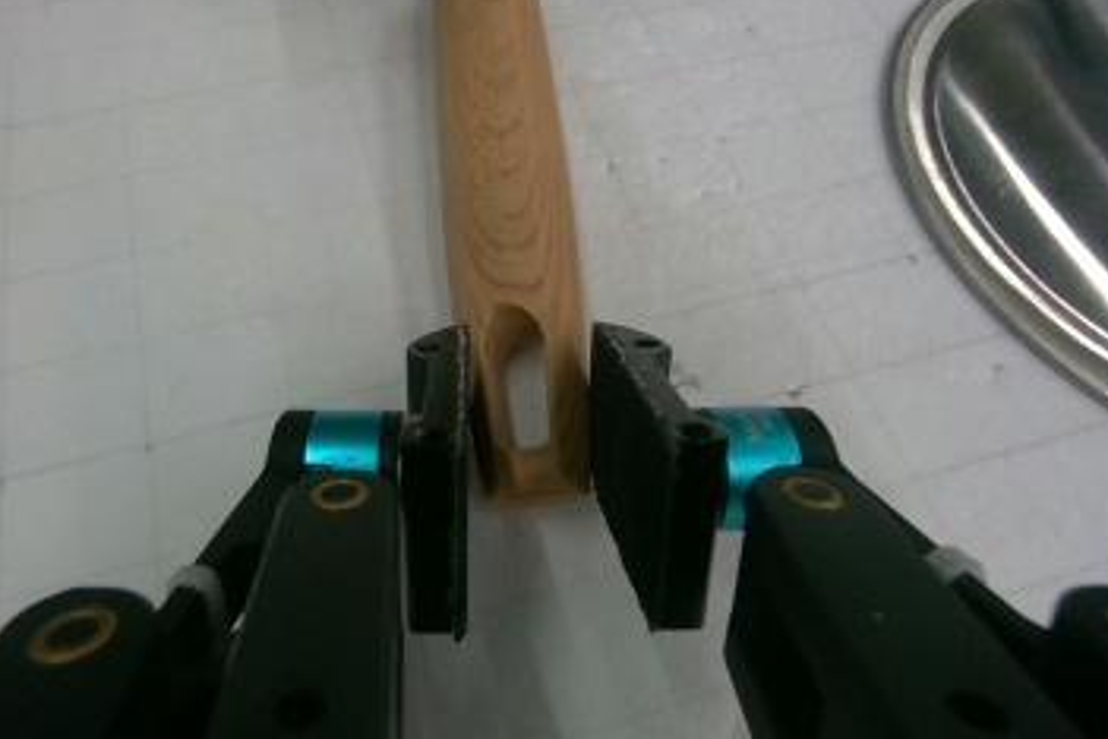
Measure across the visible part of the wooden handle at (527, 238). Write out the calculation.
Actual size ≈ 1.9 cm
Edge pixels: (449, 246), (572, 234)
Size in pixels = √((572 − 449)² + (246 − 234)²) = 124 px
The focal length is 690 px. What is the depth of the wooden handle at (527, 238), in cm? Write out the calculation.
Distance = focal length × actual size ÷ size in pixels = 690 × 1.9 ÷ 124 = 10.6 cm
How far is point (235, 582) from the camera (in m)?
0.068
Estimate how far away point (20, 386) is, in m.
0.118
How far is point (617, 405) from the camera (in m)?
0.085
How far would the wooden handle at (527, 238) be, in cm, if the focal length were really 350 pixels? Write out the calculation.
Distance = focal length × actual size ÷ size in pixels = 350 × 1.9 ÷ 124 = 5.4 cm
